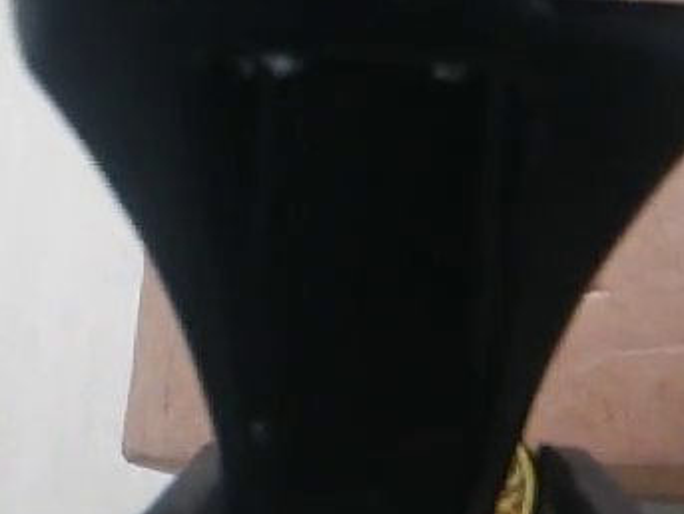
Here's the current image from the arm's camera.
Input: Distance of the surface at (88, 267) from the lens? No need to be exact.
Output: 19 in.
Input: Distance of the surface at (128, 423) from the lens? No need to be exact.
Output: 12 in.
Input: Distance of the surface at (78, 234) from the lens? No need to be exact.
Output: 20 in.
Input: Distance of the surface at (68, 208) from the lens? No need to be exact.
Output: 20 in.
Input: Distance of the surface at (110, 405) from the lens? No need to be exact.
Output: 18 in.
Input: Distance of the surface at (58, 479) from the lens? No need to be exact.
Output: 18 in.
